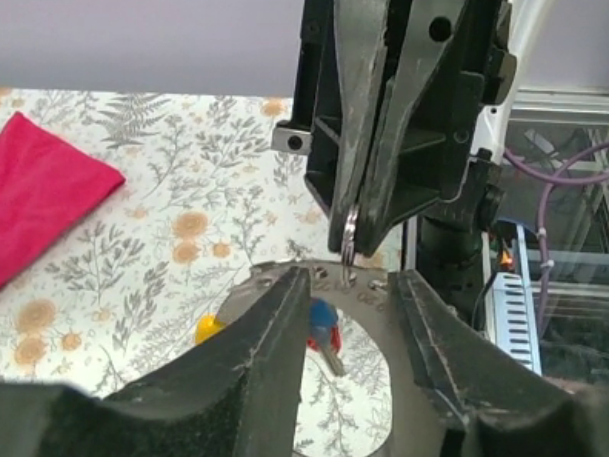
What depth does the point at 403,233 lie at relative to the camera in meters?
0.668

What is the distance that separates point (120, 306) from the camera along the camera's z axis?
63.1cm

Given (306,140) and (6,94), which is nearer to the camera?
(306,140)

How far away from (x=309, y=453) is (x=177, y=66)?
603mm

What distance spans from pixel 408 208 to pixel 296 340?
0.101 meters

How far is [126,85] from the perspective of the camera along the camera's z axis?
3.061 ft

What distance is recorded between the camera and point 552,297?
0.592m

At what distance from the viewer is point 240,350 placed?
0.092 meters

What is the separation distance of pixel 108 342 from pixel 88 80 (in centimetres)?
49.5

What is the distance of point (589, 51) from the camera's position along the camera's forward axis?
29.92 inches

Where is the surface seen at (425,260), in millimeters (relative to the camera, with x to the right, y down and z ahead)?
(127, 34, 619)

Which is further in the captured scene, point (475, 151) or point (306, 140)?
point (475, 151)

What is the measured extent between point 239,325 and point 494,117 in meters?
0.453

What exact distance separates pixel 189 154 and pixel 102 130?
0.460 ft

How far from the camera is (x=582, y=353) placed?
54.8 cm

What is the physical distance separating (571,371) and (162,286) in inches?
16.32

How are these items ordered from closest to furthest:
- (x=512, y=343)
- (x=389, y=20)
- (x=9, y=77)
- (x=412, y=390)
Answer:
(x=412, y=390), (x=389, y=20), (x=512, y=343), (x=9, y=77)

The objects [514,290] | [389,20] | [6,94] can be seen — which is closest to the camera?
[389,20]

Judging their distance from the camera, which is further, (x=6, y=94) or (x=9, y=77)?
(x=9, y=77)

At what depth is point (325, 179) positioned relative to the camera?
0.223m

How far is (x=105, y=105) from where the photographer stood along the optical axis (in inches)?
34.02

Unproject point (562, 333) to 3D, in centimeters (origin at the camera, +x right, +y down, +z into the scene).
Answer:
(25.0, 10.2, 56.4)

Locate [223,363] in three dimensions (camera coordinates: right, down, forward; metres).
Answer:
(-0.011, 0.019, 0.087)
